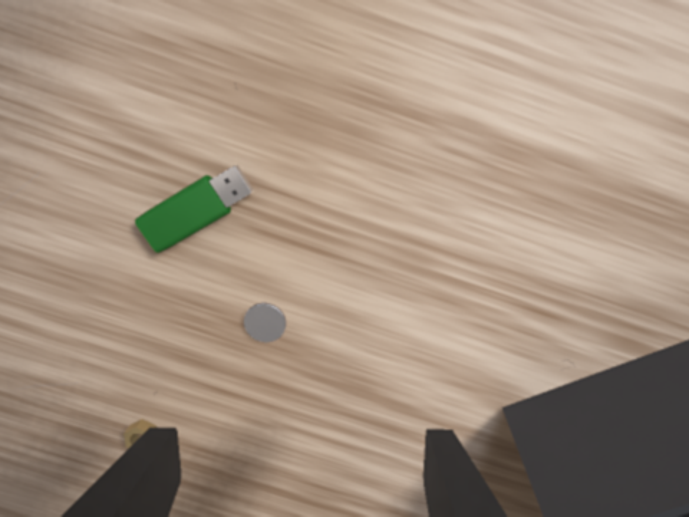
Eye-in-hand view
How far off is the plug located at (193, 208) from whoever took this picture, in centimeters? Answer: approximately 20.1 centimeters
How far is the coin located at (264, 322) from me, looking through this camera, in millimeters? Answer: approximately 221 millimeters
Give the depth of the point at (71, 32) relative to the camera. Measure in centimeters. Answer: approximately 19.0 centimeters
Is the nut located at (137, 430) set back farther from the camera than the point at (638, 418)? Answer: yes
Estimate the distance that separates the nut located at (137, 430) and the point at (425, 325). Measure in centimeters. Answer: approximately 13.9 centimeters
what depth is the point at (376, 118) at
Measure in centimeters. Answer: approximately 19.3 centimeters
